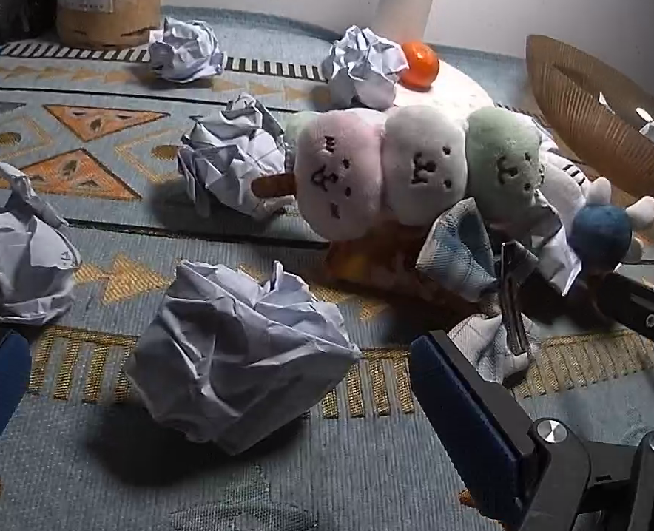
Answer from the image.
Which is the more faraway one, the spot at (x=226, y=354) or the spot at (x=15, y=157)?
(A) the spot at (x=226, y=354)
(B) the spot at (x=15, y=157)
B
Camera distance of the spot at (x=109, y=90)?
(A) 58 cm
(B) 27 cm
B
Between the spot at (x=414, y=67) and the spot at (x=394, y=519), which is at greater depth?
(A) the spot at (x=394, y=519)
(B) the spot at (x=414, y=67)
B
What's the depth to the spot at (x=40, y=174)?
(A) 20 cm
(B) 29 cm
A
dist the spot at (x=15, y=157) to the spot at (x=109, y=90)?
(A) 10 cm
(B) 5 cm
A
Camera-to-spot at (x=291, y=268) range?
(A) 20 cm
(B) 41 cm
A
